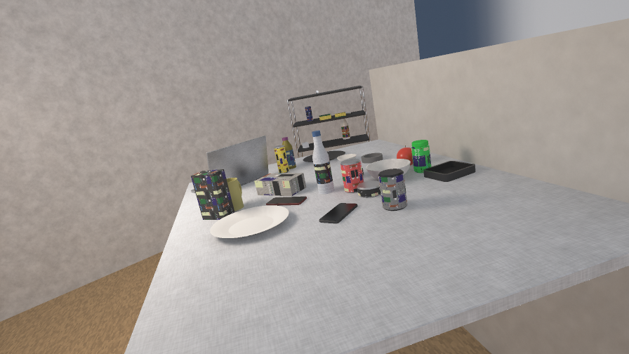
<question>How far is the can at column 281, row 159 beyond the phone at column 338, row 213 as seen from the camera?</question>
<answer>About 2.1 ft.</answer>
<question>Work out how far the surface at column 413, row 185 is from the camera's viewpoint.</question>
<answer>About 4.1 ft.</answer>
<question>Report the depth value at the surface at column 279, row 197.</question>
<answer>About 4.5 ft.</answer>
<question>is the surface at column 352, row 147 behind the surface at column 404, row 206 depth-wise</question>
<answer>Yes.</answer>
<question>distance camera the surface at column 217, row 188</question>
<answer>About 4.0 ft.</answer>
